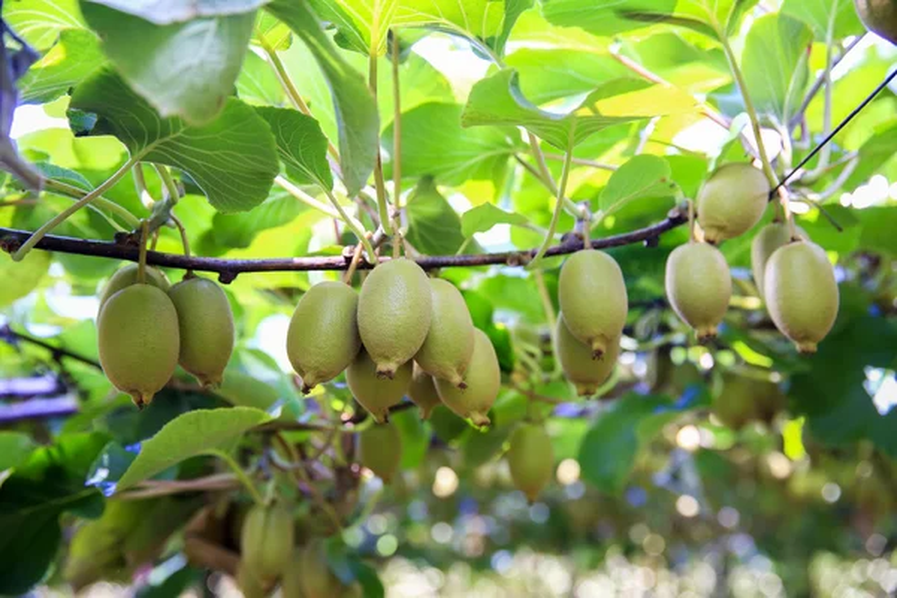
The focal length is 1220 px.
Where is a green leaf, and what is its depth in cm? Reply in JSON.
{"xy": [574, 123], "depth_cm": 67.8}
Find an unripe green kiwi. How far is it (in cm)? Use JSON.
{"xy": [139, 341], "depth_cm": 63.2}
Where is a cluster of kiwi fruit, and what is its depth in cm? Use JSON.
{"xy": [395, 343], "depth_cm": 62.6}
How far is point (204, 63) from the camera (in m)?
0.518
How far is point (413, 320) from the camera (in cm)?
63.0
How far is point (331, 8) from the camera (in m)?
0.671
